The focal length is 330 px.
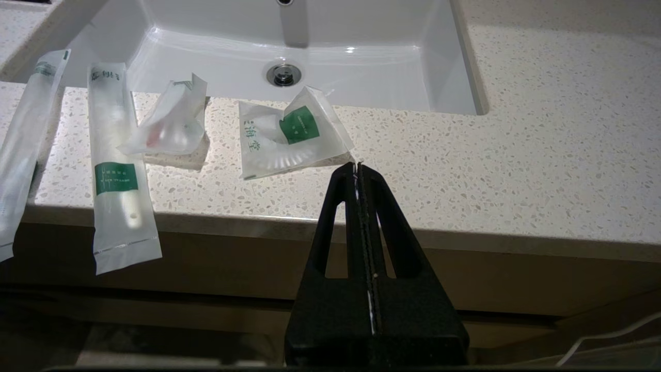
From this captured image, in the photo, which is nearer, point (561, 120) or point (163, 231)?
point (163, 231)

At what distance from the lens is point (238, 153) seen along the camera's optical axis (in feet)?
0.957

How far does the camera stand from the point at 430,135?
1.026 ft

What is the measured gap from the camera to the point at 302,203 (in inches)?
10.54

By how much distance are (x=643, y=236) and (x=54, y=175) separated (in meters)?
0.480

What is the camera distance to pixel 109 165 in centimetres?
26.2

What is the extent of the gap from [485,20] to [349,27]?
233 millimetres

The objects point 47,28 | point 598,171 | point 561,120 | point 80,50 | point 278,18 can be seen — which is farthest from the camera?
point 278,18

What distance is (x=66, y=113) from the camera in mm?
307

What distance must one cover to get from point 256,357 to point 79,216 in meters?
0.841

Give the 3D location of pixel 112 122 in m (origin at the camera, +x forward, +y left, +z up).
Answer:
(0.285, 0.190, 0.055)

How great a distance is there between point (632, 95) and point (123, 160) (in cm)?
50.5

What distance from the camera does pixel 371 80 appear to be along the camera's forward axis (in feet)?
1.852

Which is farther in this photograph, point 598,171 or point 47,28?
point 47,28

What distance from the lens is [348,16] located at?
56.2cm

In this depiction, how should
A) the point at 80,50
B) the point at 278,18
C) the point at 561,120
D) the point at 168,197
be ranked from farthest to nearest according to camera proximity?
the point at 278,18 → the point at 80,50 → the point at 561,120 → the point at 168,197

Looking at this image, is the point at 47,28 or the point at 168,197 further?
the point at 47,28

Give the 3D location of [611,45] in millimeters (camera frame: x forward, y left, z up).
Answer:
(404, -340, 172)

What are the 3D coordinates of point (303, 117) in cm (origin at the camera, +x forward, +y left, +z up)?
(26.8, 2.4, 5.6)

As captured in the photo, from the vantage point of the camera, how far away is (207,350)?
0.970 meters

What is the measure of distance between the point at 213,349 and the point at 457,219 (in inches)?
37.44

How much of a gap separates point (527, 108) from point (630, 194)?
117 millimetres

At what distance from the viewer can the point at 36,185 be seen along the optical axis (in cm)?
26.6
